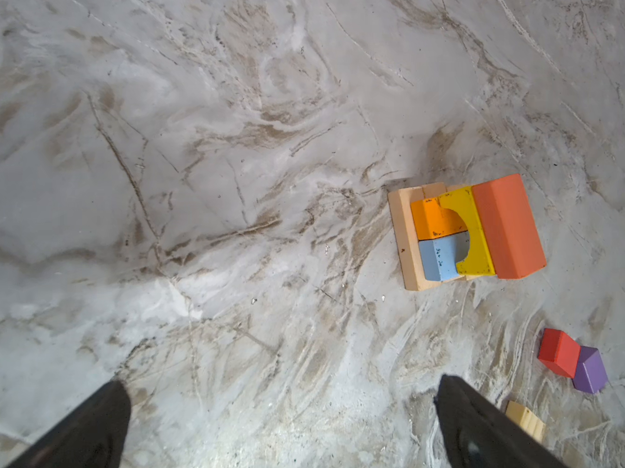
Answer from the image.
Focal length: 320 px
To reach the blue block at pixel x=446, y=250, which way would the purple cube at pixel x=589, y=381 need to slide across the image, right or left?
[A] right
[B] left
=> B
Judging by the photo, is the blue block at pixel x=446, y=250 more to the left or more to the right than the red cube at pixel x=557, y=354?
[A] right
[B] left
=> B
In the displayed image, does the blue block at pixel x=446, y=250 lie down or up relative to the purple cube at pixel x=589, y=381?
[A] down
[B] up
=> B
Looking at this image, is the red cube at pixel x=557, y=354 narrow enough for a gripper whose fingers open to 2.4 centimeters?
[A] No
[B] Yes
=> A
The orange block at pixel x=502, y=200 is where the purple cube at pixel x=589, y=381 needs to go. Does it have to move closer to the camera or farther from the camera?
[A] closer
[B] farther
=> A
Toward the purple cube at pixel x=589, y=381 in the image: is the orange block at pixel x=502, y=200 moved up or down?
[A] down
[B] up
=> A
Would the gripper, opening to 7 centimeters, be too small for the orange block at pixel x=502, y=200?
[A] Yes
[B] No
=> B
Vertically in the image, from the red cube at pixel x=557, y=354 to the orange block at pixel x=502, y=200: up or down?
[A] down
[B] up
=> B
